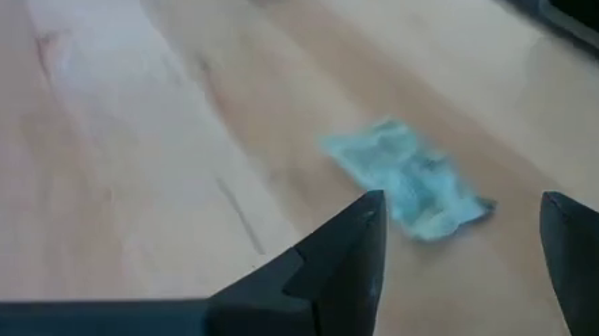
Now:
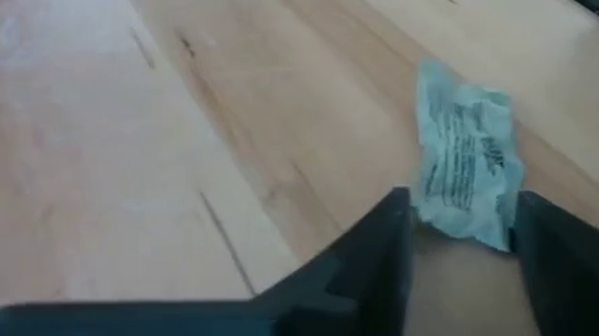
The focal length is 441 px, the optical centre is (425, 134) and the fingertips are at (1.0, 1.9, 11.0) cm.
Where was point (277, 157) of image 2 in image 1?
[277, 152]
